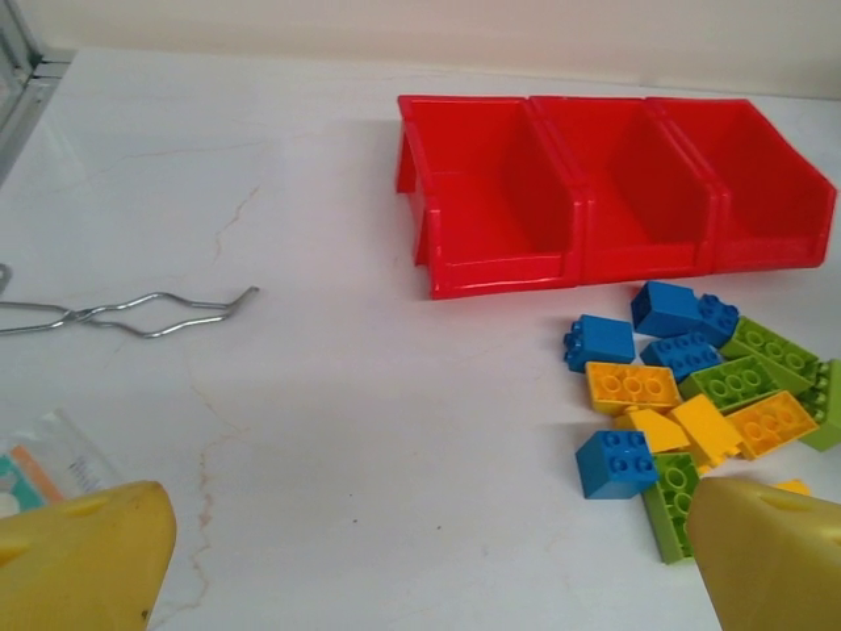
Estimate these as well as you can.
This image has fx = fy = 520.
* **the lime-green plastic brick at (790, 362) camera distance:** 0.40 meters
* **d(the lime-green plastic brick at (790, 362), the yellow lego at (620, 387)):** 0.15 meters
* **the small blue plastic brick at (618, 469) physical width:** 0.04 meters
* **less depth (the small blue plastic brick at (618, 469) vs the yellow lego at (620, 387)):** the small blue plastic brick
